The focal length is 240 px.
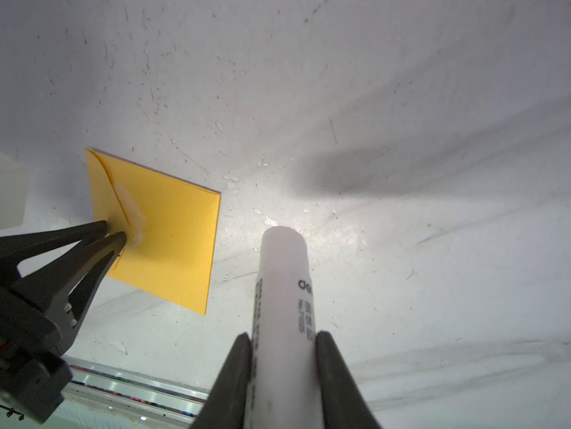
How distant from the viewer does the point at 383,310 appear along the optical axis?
173mm

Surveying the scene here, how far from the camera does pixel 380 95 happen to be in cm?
12.6

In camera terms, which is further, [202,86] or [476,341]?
[476,341]

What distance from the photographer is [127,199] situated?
187mm

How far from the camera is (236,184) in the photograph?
16.2 cm

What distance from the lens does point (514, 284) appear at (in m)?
0.15

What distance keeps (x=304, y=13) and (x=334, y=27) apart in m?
0.02

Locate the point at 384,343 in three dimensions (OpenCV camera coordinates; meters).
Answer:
(0.074, 0.089, 0.183)

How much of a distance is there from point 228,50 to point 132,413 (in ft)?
1.30

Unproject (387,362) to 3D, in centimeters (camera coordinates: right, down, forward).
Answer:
(7.8, 10.6, 18.9)

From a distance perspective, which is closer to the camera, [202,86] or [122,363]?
[202,86]

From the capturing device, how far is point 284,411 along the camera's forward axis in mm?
62

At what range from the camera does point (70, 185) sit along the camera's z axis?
196 millimetres

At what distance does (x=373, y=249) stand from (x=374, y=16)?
119 millimetres

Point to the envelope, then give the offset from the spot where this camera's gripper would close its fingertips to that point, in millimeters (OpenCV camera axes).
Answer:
[173, 241], offset (-90, -28, 96)

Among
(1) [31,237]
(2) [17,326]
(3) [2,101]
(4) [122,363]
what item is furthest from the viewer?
(4) [122,363]

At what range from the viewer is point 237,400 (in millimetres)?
61

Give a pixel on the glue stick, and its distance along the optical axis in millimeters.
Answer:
[283,282], 92 millimeters

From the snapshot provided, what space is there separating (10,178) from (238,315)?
16.2 centimetres
